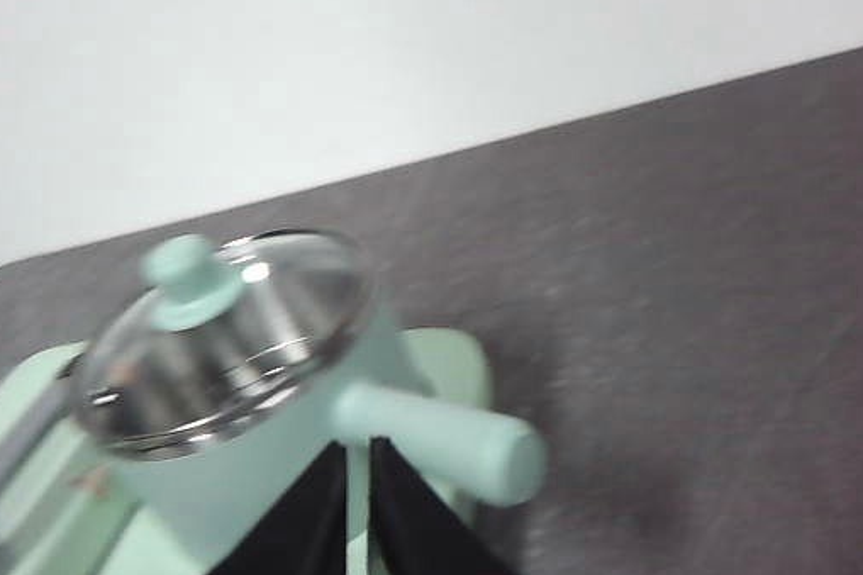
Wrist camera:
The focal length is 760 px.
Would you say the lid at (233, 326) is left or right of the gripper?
Left
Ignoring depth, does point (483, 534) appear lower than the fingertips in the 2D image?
Yes
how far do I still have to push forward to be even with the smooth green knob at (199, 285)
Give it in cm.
20.8cm
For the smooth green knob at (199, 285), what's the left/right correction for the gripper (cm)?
6.9cm left
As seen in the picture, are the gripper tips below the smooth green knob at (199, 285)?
Yes
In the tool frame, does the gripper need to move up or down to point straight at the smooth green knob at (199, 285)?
Down
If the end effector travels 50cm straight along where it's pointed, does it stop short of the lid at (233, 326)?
No
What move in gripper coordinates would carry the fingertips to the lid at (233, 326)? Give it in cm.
5.6cm left; 7.3cm down; 21.5cm forward
